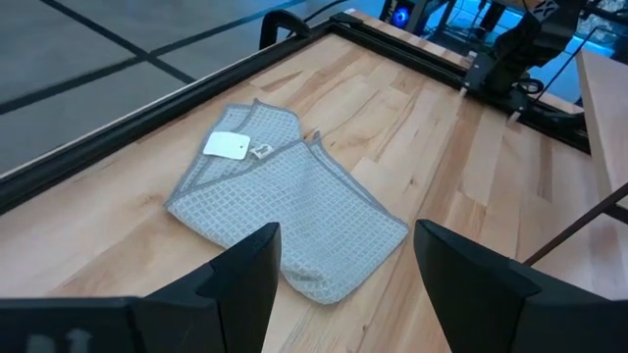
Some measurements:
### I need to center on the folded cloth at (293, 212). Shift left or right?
left

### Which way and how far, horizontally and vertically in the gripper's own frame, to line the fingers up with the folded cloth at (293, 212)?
left 3.4 cm and down 8.6 cm

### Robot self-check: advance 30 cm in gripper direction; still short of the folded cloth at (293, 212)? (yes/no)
no

